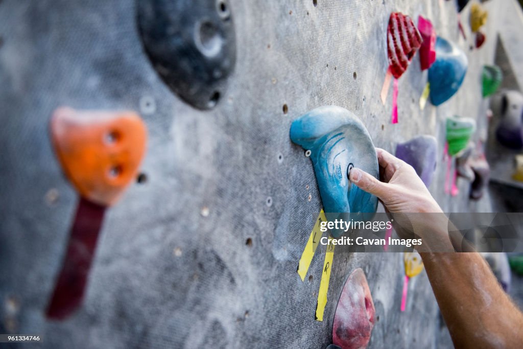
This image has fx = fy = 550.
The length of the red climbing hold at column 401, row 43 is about 0.17 m.
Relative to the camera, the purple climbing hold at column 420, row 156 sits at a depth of 1.51 m.
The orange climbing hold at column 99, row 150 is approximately 0.14 m in width.
